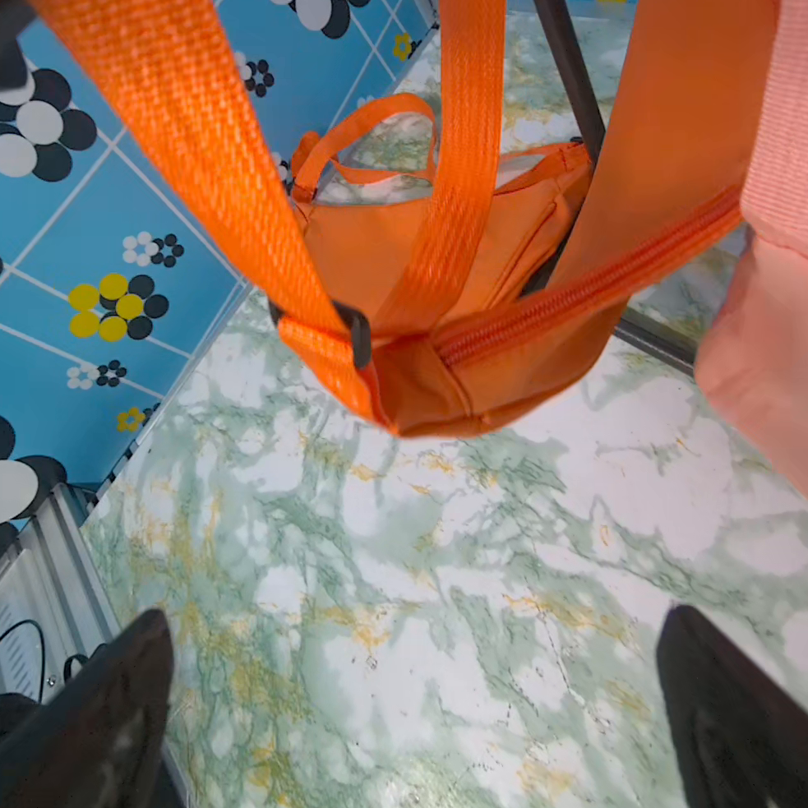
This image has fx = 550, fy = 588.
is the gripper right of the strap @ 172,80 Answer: yes
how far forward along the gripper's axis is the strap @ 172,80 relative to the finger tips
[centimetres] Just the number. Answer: 3.0
